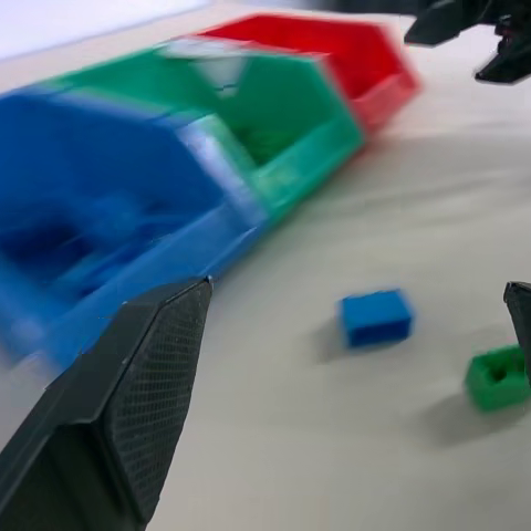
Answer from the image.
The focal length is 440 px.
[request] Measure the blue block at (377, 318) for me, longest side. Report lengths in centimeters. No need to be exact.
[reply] It comes to about 3cm.
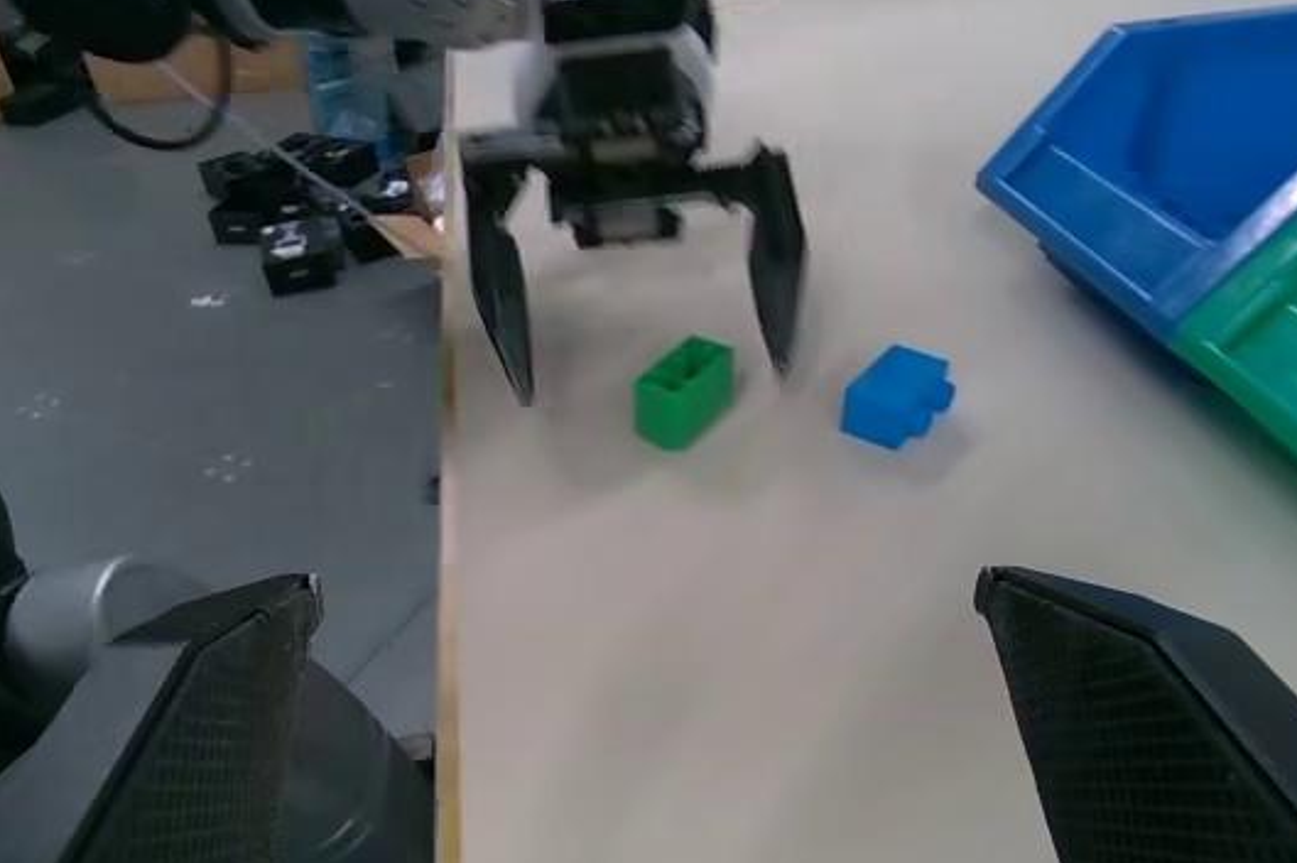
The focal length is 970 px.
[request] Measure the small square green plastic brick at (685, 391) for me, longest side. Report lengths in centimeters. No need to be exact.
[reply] It comes to about 4cm.
